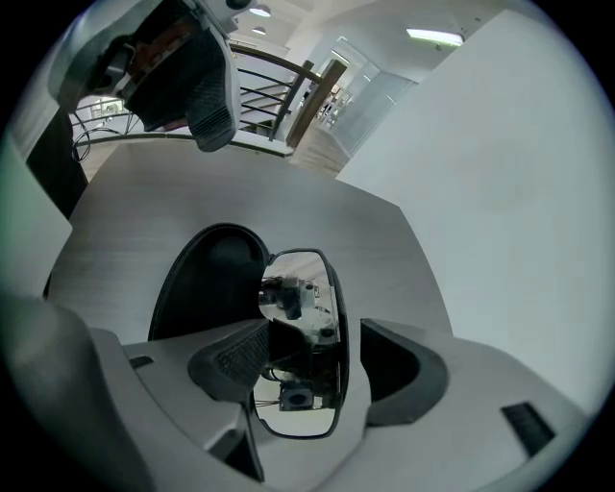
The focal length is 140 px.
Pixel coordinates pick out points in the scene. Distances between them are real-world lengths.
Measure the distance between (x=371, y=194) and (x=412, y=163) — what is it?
28.3 centimetres

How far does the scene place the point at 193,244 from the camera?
0.11m

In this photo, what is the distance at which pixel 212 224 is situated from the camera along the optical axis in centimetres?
13.3

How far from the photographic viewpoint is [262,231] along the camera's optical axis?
0.16m

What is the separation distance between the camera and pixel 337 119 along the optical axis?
3.31m

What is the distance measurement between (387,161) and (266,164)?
579 millimetres

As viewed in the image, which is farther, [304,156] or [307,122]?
[304,156]

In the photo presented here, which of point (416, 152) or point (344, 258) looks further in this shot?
point (416, 152)

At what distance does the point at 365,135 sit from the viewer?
8.713 ft

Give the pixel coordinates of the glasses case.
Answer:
(208, 280)

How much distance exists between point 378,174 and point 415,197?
8.56 inches

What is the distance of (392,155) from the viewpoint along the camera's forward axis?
523 mm

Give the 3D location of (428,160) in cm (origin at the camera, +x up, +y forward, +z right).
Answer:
(31.3, 40.1, 43.7)

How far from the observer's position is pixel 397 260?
0.961 ft

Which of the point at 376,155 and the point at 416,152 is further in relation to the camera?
the point at 376,155

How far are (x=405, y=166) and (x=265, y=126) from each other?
164.1cm

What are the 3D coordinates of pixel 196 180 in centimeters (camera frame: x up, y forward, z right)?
(8.2, 14.5, -14.1)

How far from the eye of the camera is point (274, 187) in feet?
0.68
